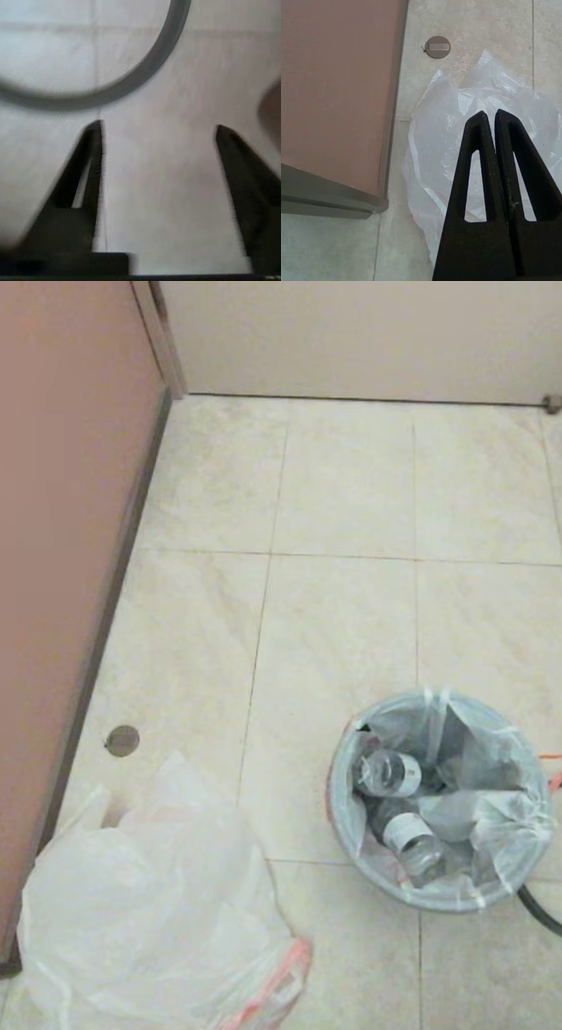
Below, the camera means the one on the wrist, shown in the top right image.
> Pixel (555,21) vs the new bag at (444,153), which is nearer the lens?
new bag at (444,153)
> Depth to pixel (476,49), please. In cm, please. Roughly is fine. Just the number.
78
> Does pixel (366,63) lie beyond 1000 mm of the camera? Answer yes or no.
No
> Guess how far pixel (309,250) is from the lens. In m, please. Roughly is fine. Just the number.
0.67
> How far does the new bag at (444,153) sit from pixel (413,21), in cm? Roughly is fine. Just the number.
43
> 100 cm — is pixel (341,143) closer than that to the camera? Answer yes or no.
Yes
